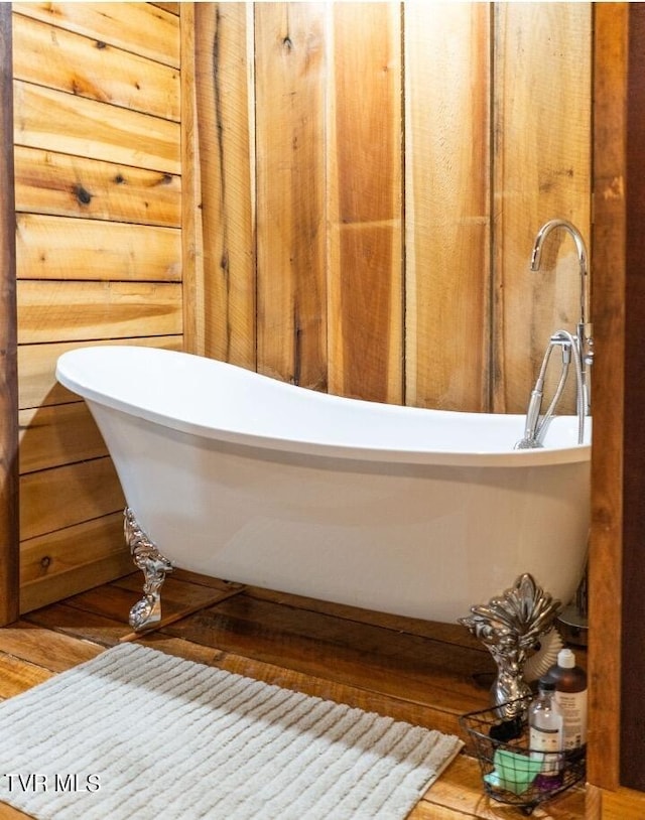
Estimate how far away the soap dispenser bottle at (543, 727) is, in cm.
138.6
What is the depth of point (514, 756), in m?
1.367
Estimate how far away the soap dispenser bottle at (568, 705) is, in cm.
141.3
